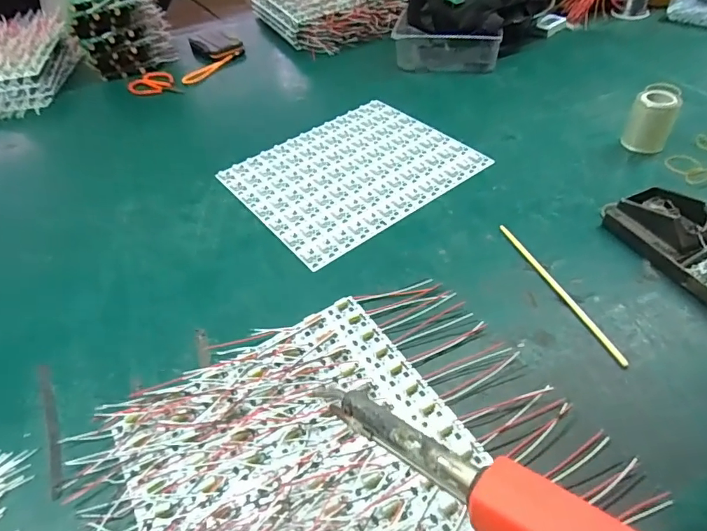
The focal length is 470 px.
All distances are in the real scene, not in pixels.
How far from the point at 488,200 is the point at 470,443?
0.994 ft

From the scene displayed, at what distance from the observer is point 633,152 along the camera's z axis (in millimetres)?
620

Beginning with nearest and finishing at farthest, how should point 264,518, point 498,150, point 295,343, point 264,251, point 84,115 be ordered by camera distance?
point 264,518
point 295,343
point 264,251
point 498,150
point 84,115

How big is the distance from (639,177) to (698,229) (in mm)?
125

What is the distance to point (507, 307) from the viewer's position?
45.2 cm

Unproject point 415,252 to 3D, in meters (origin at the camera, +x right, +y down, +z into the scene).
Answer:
(0.069, -0.014, 0.519)

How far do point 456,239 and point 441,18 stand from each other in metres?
0.49

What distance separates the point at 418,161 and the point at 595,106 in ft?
0.94

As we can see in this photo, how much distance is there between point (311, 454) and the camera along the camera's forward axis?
36.9 cm

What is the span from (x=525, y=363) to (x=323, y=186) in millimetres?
337

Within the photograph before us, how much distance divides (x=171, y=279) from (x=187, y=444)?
0.645 ft

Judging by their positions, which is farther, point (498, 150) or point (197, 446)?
point (498, 150)

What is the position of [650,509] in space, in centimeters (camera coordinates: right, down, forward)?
(20.7, 17.0, 32.6)

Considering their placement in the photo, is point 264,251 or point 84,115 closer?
point 264,251

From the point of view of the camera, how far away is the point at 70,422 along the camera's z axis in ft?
1.35

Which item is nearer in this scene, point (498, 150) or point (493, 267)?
point (493, 267)

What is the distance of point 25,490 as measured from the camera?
0.37m

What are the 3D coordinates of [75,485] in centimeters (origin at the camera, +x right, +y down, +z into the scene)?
(-21.8, 17.3, 36.8)

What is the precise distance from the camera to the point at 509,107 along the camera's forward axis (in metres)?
0.70

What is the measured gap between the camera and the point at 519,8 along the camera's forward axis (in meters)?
0.81

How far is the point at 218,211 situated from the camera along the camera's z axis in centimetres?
59.9

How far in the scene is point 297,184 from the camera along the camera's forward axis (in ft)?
2.04

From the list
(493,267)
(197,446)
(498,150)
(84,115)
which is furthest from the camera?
(84,115)
